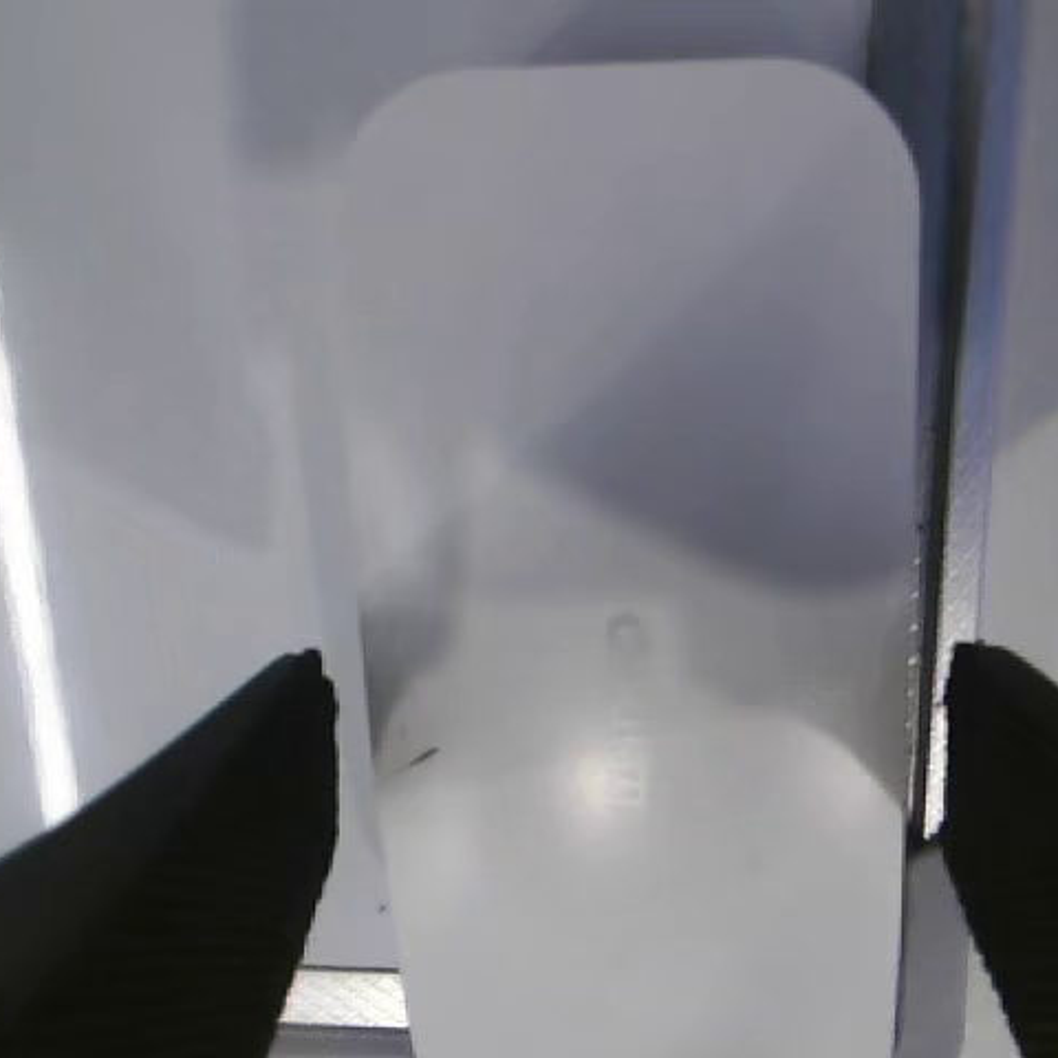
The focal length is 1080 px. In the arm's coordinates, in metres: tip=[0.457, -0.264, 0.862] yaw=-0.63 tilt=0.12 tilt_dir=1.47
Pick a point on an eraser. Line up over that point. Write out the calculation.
Eraser: pixel (635, 554)
Going straight down, the gripper lands at: (635, 701)
Gap right in the image ≈ 0.000 m
Gap up in the image ≈ 0.017 m
Image right, in the arm's axes = (cos(yaw), sin(yaw)) = (cos(-0.63), sin(-0.63)) = (0.808, -0.589)
Image up, in the arm's axes = (-sin(yaw), cos(yaw)) = (0.589, 0.808)
Move = gap right × image right + gap up × image up = 0.000 × (0.808, -0.589) + 0.017 × (0.589, 0.808) = (0.010, 0.014) m
Goal = tip + move = (0.457, -0.264) + (0.010, 0.014) = (0.467, -0.250) m
Length of the move = √(0.010² + 0.014²) = 0.017 m
Already lined up (within 0.02 m)? 0.017 < 0.02, so yes
